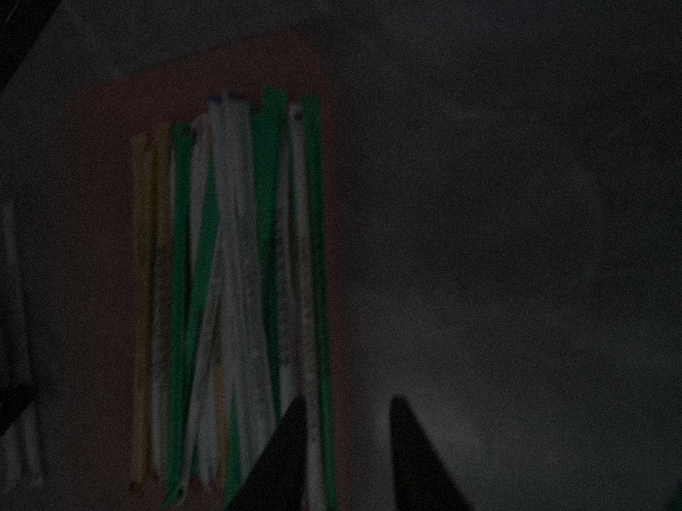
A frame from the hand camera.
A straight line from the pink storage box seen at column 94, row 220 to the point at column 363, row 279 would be 19.6 centimetres long.
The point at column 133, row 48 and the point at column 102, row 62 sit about 3.4 centimetres from each other.
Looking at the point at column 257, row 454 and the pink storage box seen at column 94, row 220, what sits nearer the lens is the point at column 257, row 454.
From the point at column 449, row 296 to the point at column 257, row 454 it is 14.4 centimetres.
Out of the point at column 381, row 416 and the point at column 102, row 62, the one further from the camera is the point at column 102, row 62.
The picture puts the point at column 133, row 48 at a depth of 22.5 centimetres.
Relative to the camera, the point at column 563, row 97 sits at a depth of 13.6 centimetres.
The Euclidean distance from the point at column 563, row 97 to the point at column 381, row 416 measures 18.5 centimetres.
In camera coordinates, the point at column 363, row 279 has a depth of 17.0 centimetres.
